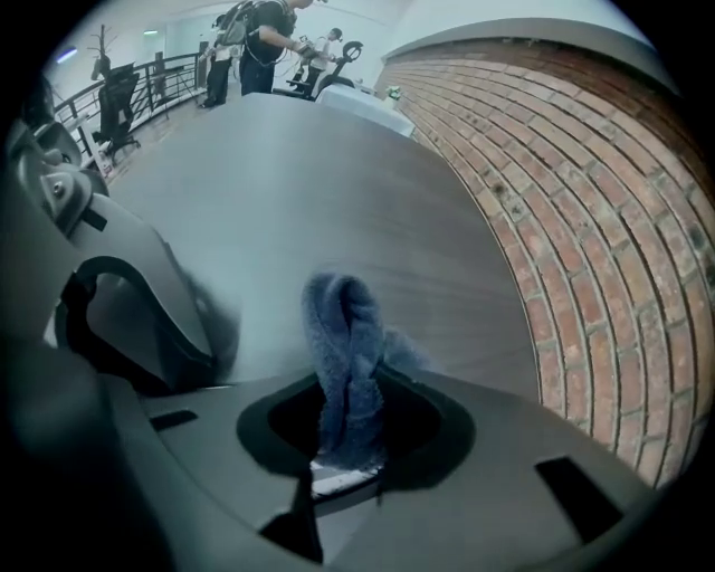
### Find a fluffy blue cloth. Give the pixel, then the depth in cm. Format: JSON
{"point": [342, 359], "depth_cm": 9}

